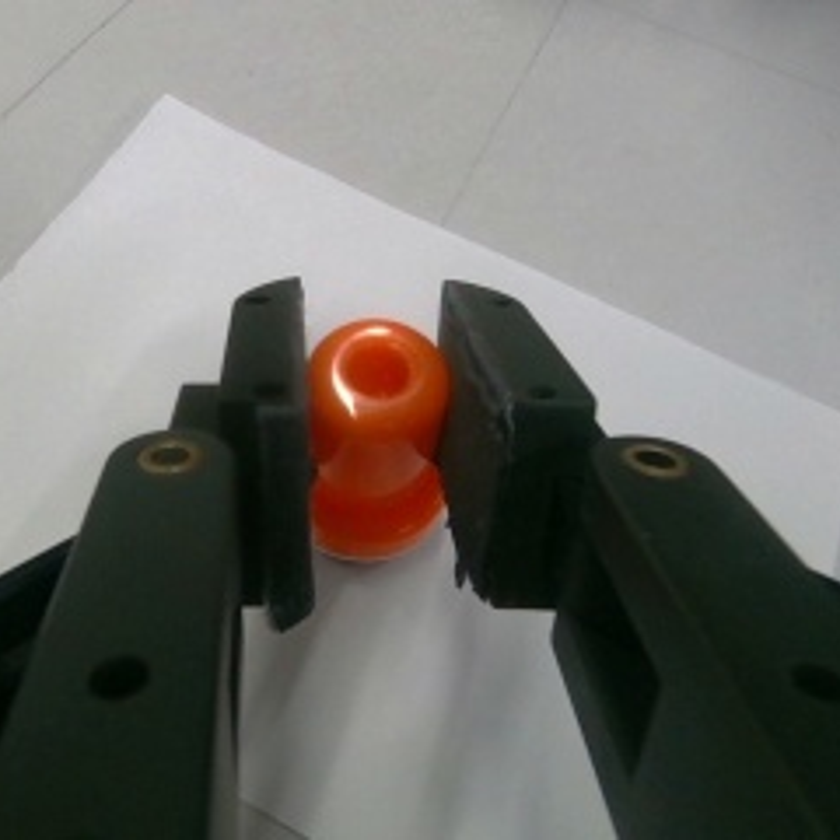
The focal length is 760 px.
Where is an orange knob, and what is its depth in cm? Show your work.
Location: (376, 369)
Opposite edges: (378, 320), (378, 558)
Span in pixels = 558 - 320 = 238 px
Real span ≈ 3.4 cm
Depth = focal length · real span / span in pixels = 760 · 3.4 / 238 = 10.9 cm
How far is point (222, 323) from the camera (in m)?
0.136
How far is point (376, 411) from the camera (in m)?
0.098
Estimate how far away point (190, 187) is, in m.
0.151
